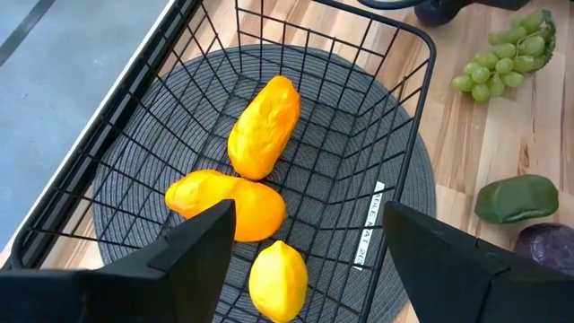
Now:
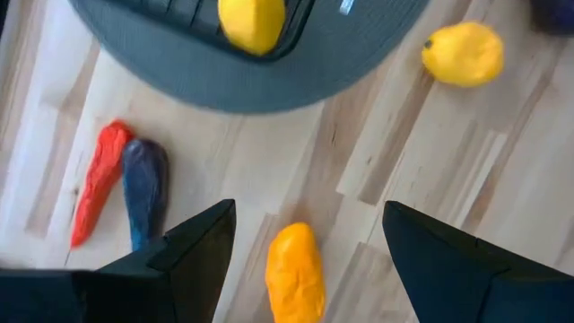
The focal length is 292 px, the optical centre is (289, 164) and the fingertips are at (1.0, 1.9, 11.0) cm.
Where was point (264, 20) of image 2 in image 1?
[292, 299]
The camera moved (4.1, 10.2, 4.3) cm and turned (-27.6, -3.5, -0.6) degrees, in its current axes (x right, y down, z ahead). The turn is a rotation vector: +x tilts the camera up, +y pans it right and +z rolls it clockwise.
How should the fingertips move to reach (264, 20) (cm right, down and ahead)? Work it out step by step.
In image 1: (292, 299)
Lens distortion: small
With the camera's turn undone = (292, 299) rotated by (27.6, 3.5, 0.6) degrees = (309, 150)
Parallax in y = 150 − 20 = 130 px
Pixels from centre = 150 − 164 = -14 px
Depth = (focal length × move down − pixels from centre × move ahead) / parallax = (292 × 10.2 − (-14) × 4.3) / 130 = (2978.4 − (-60.2)) / 130 = 3038.6 / 130 = 23.4 cm
Right of the camera = (x − centre x) × depth / focal length = (264 − 289) × 23.4 / 292 = -2.0 cm
Down from the camera = (y − centre y) × depth / focal length = (20 − 164) × 23.4 / 292 = -11.5 cm
Offset = (right, down, depth) − fingertips = (-2.0, -11.5, 23.4) − (1.0, 1.9, 11.0) = (-3.0, -13.4, 12.4) cm
Between the fingers? no
